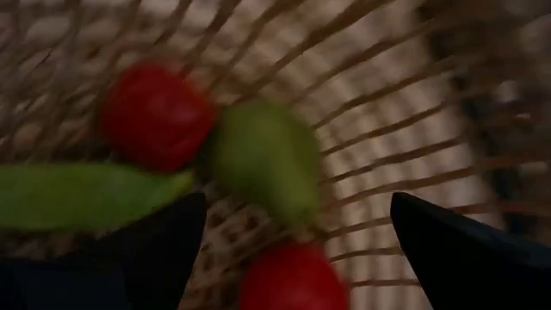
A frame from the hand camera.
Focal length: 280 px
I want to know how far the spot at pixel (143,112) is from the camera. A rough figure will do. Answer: 0.16 meters
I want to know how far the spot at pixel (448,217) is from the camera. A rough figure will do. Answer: 0.08 meters
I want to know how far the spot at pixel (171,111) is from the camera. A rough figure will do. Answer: 0.16 meters
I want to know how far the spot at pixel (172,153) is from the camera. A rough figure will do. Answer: 0.17 meters
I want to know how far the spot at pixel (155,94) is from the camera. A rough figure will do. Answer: 0.16 meters
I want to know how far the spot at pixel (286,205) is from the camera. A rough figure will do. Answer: 0.17 meters
